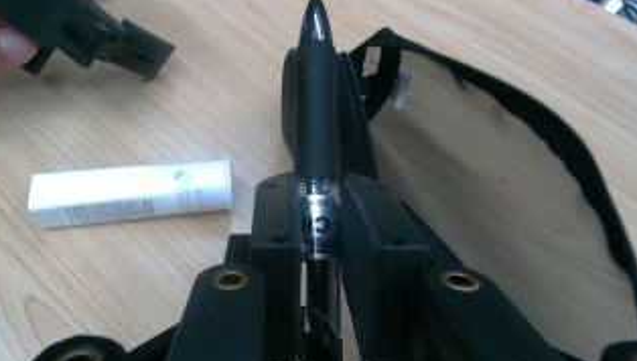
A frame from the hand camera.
As far as I can tell, the spot at pixel (315, 244) is 104 mm from the camera.
The black pen at (317, 102) and the spot at pixel (554, 177) sit about 108 mm from each other.
The nearer to the camera, of the spot at pixel (471, 209) and the black pen at (317, 102), is the black pen at (317, 102).
As the crow flies, the spot at pixel (315, 244) to the spot at pixel (72, 74) is 221 mm.
The distance from the camera to the spot at pixel (291, 264) is 77 mm.
Relative to the spot at pixel (554, 177), the spot at pixel (122, 126) is further back by 54 mm.
In camera coordinates, the spot at pixel (201, 78) has a depth of 269 mm.
